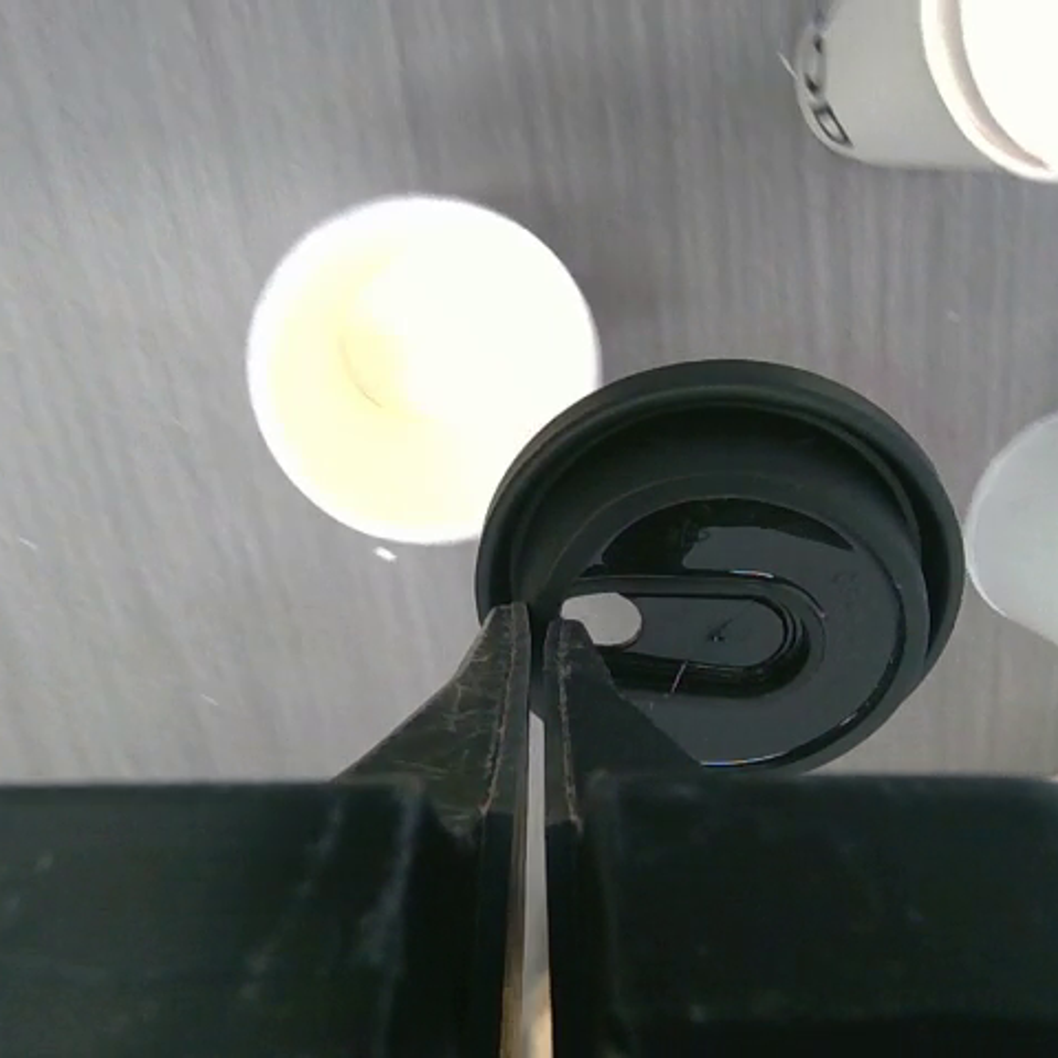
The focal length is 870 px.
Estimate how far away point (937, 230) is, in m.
0.343
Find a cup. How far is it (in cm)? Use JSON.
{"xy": [424, 331], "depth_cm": 24.6}
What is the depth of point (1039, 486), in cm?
35.2
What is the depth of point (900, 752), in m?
0.425
